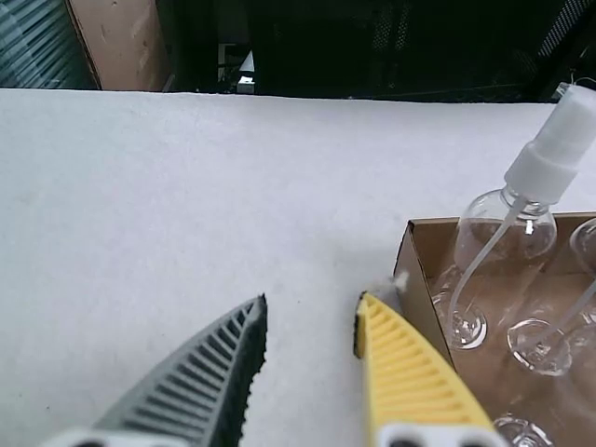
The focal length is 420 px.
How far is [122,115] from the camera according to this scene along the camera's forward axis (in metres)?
0.416

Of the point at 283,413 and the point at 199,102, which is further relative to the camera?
the point at 199,102

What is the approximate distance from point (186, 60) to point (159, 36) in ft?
0.369

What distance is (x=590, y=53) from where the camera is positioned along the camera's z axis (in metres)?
0.529

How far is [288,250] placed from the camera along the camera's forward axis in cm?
29.6

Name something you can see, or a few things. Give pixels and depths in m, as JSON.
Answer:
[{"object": "table", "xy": [168, 205], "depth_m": 0.326}]

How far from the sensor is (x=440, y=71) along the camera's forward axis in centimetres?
55.7

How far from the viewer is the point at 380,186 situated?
343mm

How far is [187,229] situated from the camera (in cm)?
30.7

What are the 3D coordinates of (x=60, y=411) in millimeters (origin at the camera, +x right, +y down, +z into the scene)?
(-122, 95, 215)

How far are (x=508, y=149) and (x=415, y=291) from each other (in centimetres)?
21.0

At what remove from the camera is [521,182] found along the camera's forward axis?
0.172m

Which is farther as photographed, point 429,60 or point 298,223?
point 429,60

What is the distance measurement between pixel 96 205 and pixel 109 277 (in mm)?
76

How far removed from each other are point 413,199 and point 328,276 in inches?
4.08

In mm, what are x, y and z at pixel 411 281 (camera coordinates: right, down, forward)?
(64, 33, 241)

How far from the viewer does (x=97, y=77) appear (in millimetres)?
1018

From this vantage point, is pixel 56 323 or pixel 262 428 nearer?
pixel 262 428
